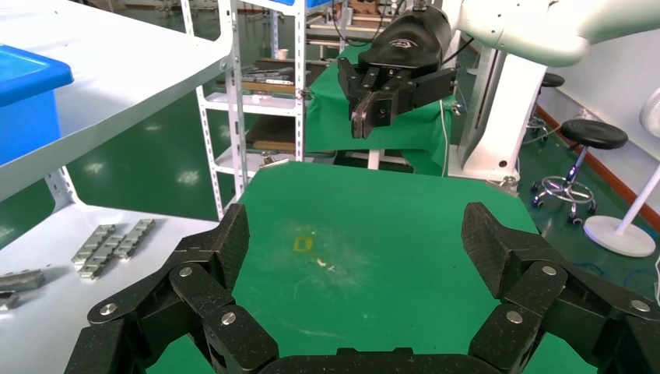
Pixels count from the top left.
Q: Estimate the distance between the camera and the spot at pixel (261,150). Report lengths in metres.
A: Depth: 1.95 metres.
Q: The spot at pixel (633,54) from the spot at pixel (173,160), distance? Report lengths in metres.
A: The distance is about 3.29 metres.
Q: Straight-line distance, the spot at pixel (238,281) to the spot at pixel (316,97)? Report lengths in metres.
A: About 1.03 metres, straight-line.
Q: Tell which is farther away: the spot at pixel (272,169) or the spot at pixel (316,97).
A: My answer is the spot at pixel (316,97).
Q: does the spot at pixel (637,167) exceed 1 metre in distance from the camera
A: Yes
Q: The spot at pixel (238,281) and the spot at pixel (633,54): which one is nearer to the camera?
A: The spot at pixel (238,281) is closer.
